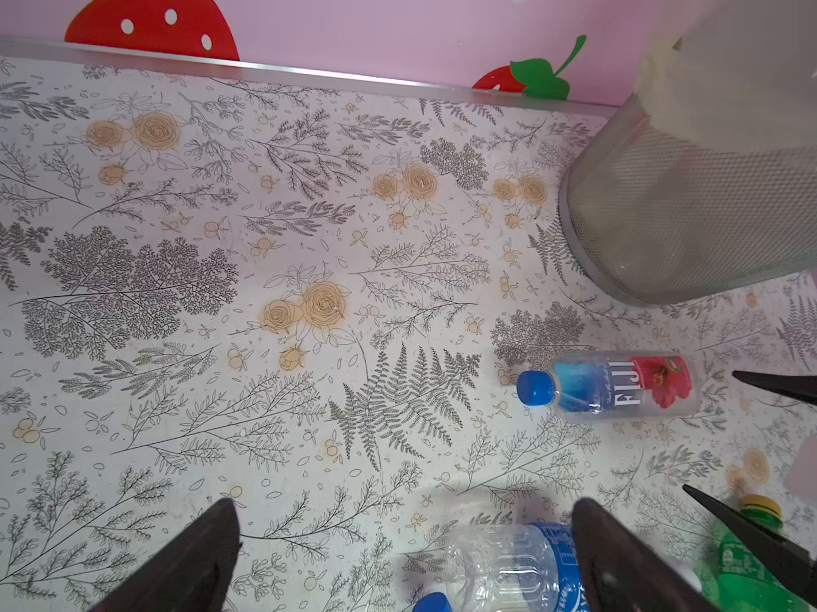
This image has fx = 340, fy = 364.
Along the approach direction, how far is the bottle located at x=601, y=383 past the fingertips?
182 mm
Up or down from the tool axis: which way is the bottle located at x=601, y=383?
Down
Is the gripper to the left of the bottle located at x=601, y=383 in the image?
Yep
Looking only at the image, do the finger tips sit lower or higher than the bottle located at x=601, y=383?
Lower
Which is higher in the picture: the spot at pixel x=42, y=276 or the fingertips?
The spot at pixel x=42, y=276
